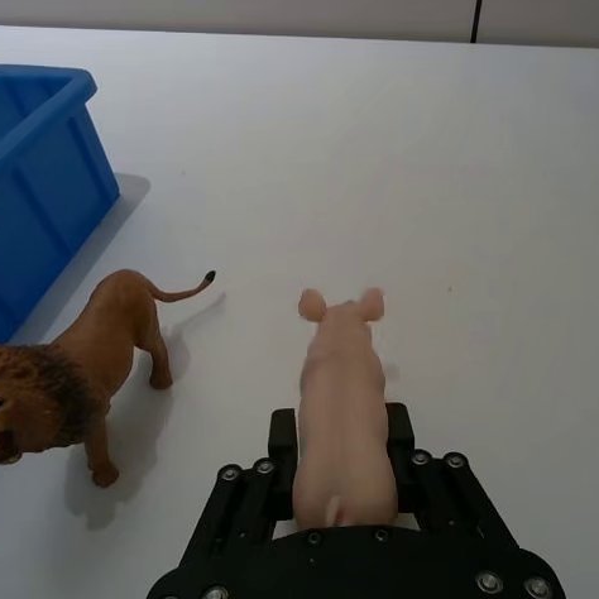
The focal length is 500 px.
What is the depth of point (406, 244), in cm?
26.7
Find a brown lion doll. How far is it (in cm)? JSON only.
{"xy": [66, 369], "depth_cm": 15.1}
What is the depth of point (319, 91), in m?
0.385
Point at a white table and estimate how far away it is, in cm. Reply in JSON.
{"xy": [555, 220], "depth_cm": 27.4}
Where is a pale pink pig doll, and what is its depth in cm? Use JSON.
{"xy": [339, 397], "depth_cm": 16.0}
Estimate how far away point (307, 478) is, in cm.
14.6
